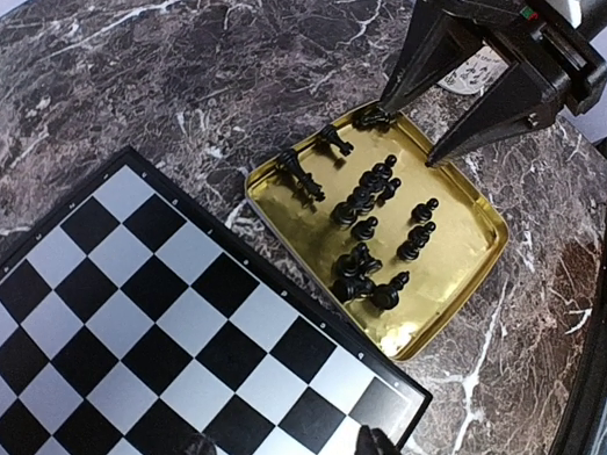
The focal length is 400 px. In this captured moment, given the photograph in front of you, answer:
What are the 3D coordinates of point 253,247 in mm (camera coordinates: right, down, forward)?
(-35, 14, 276)

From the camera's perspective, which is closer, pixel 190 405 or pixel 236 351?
pixel 190 405

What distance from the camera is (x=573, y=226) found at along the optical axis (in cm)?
37.5

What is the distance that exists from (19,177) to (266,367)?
0.23 metres

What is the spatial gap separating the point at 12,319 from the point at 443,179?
357 mm

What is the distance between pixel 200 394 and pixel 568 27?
0.27 metres

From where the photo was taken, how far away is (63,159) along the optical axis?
0.27 m

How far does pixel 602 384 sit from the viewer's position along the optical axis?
0.985 ft

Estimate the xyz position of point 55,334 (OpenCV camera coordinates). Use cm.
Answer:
(-14.9, 6.4, 20.1)

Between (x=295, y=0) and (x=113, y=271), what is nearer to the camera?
(x=113, y=271)

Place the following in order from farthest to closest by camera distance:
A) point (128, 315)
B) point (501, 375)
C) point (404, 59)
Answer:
point (501, 375) → point (128, 315) → point (404, 59)

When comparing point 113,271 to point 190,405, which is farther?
point 113,271

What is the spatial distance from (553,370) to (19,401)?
410mm

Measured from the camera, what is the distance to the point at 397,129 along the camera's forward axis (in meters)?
0.36

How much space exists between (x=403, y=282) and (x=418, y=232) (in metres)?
0.04

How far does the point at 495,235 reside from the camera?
0.33 metres

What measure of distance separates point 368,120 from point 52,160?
0.27 metres

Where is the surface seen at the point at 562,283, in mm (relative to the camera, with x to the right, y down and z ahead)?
(258, 53, 336)

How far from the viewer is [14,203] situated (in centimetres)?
24.2

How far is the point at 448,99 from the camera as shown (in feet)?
1.32

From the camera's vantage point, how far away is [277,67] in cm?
35.8

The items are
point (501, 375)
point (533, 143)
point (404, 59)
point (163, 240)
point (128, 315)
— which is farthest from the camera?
point (533, 143)

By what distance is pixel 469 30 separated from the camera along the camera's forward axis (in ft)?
0.61
